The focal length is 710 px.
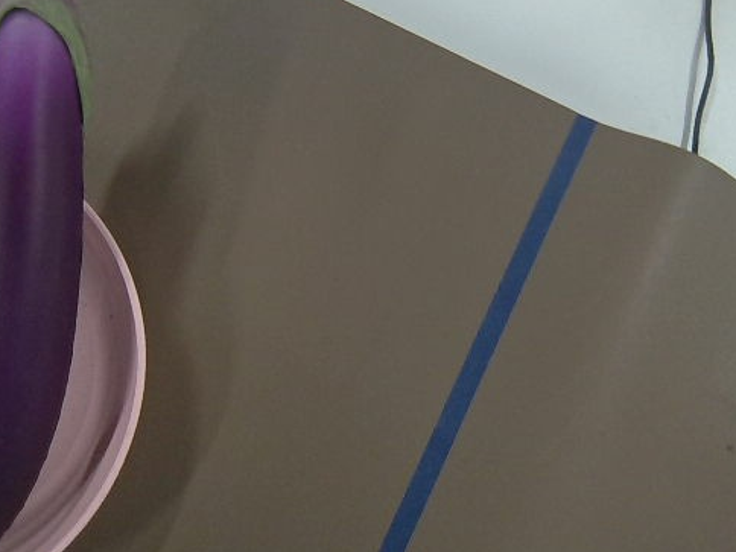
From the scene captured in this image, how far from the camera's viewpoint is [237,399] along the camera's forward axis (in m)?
0.307

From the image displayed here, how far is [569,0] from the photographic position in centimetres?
45.1

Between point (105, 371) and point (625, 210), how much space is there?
0.242 meters

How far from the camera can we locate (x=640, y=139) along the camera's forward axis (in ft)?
1.089

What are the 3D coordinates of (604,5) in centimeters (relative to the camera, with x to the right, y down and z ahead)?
(15.2, -17.4, 45.2)

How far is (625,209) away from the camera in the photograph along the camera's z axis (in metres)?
0.328

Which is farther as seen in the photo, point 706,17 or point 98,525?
point 706,17

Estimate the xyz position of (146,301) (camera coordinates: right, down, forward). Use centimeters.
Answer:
(-9.7, 1.1, 31.2)

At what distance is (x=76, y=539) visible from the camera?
29.5cm

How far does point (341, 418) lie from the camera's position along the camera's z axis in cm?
30.8

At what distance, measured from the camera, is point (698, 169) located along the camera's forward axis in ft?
1.084

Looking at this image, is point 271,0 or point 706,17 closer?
point 271,0

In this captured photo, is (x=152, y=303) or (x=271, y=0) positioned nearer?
(x=152, y=303)

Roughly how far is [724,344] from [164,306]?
0.830ft

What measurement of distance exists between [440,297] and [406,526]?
3.96 inches

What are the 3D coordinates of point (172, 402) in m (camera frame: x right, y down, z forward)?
(-0.084, 0.054, 0.306)

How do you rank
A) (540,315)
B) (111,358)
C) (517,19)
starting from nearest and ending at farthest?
(111,358), (540,315), (517,19)

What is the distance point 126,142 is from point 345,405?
0.155m

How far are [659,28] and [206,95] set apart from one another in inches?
11.79

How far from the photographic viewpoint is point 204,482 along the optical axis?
301 millimetres

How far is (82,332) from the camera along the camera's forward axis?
0.301 meters

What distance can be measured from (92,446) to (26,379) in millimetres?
50

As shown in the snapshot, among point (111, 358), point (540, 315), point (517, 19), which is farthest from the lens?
point (517, 19)
